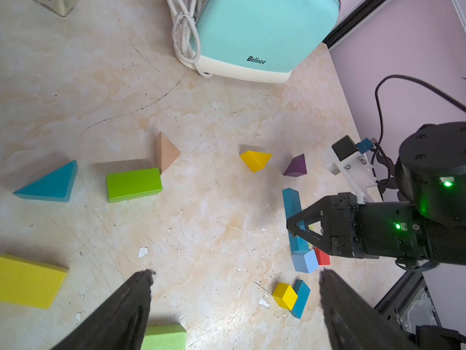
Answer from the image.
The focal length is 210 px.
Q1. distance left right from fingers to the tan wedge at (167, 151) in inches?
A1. From here, 3.4 inches to the left.

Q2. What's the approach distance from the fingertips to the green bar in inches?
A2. The green bar is 5.9 inches ahead.

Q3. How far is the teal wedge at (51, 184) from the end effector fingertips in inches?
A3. About 8.6 inches from the teal wedge at (51, 184).

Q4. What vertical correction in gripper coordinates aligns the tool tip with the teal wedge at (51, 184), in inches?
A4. It's 0.9 inches down in the gripper's frame.

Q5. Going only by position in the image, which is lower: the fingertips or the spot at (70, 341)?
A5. The spot at (70, 341) is lower in the image.

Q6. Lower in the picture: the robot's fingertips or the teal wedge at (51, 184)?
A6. The robot's fingertips are lower in the picture.

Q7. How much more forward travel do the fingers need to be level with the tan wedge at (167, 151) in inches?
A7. 7.8 inches or so.

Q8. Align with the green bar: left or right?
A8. Confirmed: left.

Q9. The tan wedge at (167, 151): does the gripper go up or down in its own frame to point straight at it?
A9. The gripper should go down.

